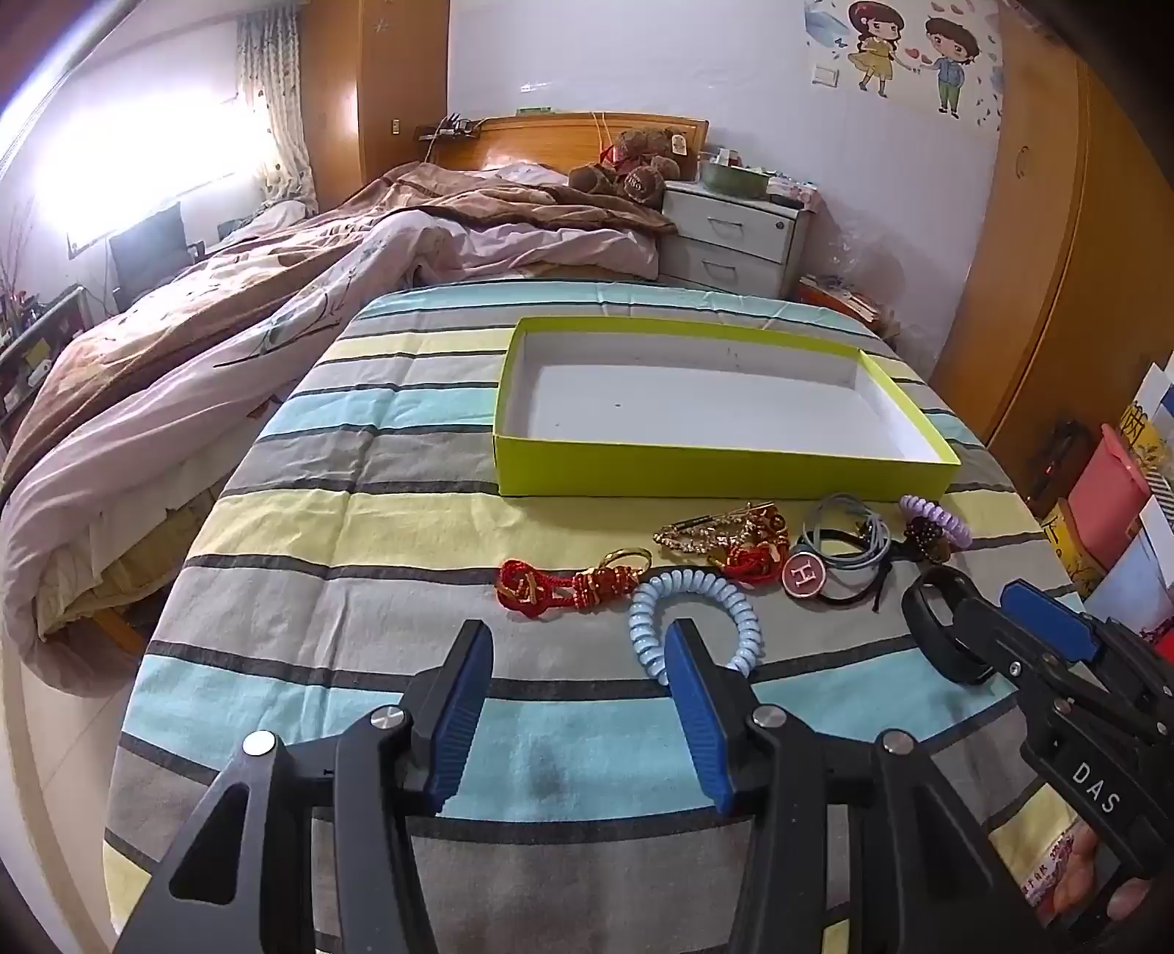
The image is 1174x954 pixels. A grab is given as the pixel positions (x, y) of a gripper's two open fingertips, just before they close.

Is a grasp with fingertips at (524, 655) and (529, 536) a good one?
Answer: Yes

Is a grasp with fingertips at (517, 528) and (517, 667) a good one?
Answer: Yes

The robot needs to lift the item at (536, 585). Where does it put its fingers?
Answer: [[519, 542], [521, 647]]

